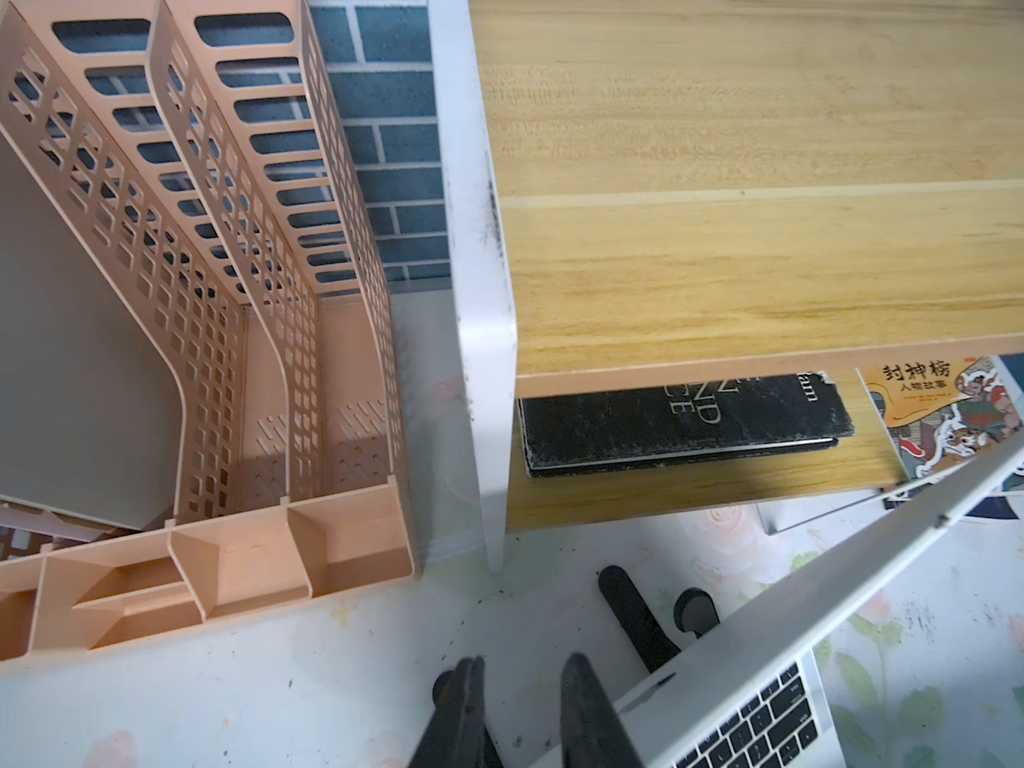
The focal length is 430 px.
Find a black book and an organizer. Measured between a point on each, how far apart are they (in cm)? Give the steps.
Black book: pixel (754, 416), depth ≈ 28.7 cm
Organizer: pixel (287, 527), depth ≈ 32.5 cm
Offset across the image ≈ 33.7 cm
Depth offset = 32.5 − 28.7 = 3.8 cm
Straight-line distance = √(offset across the image² + depth offset²) = √(33.7² + 3.8²) = 33.9 cm
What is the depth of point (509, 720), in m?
0.364
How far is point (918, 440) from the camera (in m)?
0.478
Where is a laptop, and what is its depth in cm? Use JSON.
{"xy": [745, 735], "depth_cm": 30.2}
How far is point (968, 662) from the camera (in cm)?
41.2
